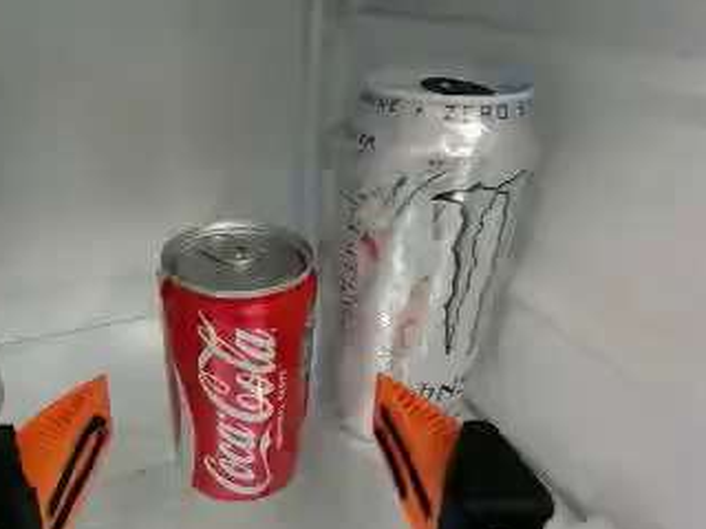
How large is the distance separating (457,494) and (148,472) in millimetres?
333

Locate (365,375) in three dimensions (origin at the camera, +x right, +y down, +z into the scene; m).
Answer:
(0.004, 0.045, 0.215)

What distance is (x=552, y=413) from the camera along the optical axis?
23.4cm

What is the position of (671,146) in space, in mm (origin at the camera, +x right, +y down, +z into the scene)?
(91, -34, 180)

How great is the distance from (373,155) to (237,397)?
0.307 feet

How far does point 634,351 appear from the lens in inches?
7.89

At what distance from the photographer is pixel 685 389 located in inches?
7.40

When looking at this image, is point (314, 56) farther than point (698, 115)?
Yes

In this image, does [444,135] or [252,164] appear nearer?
[444,135]

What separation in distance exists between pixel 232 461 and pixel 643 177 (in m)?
0.168

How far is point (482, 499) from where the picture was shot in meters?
0.122

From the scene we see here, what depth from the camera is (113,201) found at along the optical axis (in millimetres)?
292

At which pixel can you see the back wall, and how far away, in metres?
(40,12), 0.237 metres

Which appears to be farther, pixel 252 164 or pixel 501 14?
pixel 252 164

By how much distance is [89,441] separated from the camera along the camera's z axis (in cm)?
15.1

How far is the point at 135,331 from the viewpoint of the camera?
331 mm

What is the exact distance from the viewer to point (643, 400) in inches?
7.90

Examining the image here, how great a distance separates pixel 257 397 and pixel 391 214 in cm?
7.8
